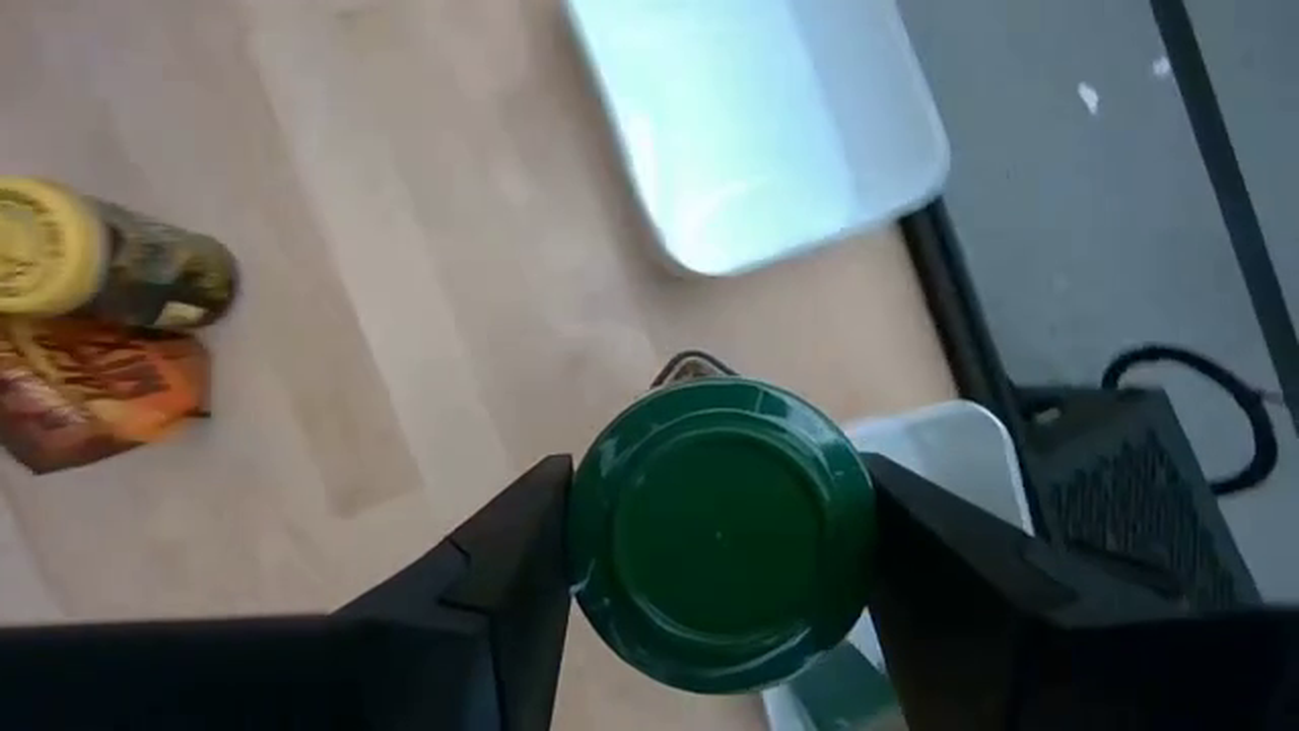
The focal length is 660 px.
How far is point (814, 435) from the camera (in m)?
0.088
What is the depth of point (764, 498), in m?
0.087
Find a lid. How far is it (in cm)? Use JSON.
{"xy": [719, 498], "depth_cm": 8.7}
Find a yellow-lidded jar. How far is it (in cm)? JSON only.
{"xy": [96, 262], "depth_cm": 23.9}
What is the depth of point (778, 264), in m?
0.371
